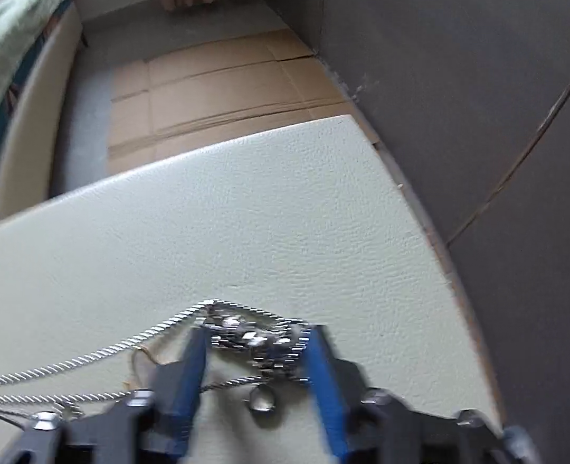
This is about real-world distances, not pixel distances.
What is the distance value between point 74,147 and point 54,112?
5.27 inches

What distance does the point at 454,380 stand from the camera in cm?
11.8

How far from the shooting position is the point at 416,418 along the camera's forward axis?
0.07 m

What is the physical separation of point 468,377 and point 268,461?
93 mm

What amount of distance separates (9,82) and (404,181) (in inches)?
35.96

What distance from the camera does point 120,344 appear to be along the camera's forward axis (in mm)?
125

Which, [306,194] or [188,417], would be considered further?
[306,194]

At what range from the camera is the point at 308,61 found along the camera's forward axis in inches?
38.00

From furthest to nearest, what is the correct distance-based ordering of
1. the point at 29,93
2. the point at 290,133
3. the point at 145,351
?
the point at 29,93 > the point at 290,133 > the point at 145,351

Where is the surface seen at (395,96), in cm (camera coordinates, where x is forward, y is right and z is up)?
(66.3, 25.2, 30.5)

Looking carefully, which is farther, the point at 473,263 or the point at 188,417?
the point at 473,263

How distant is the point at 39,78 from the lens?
0.59 metres

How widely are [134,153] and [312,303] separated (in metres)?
0.77

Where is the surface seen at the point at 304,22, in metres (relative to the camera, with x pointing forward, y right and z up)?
(0.952, 0.084, 0.719)

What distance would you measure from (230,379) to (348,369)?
54mm

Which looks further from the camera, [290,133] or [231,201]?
[290,133]

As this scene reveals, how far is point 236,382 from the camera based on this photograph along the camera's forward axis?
11.9cm

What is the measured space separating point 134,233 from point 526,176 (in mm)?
504

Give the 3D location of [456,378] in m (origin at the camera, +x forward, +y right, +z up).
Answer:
(0.118, 0.077, -0.062)

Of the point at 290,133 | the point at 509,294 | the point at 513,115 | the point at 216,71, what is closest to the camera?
the point at 290,133

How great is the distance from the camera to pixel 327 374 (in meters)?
0.09

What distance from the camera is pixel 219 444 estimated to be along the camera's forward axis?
0.11 m

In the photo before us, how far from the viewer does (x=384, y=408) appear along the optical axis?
0.235 ft
